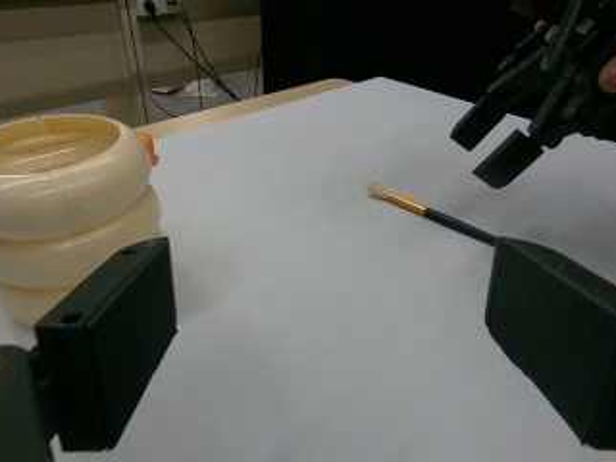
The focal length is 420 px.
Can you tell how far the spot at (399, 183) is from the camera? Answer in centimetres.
40.7cm
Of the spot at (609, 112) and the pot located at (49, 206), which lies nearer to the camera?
the pot located at (49, 206)
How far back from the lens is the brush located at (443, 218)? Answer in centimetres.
35.0cm
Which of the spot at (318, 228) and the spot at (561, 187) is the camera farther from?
the spot at (561, 187)
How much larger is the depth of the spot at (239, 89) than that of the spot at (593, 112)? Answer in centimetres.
165.4cm
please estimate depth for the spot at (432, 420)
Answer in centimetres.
20.8cm
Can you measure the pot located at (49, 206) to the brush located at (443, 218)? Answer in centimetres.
28.3cm
